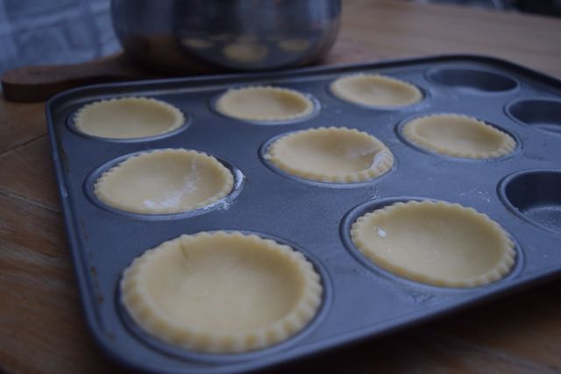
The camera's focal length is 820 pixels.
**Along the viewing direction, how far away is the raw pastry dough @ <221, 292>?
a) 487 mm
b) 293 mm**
b) 293 mm

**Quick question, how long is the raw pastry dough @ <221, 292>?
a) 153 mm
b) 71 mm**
b) 71 mm

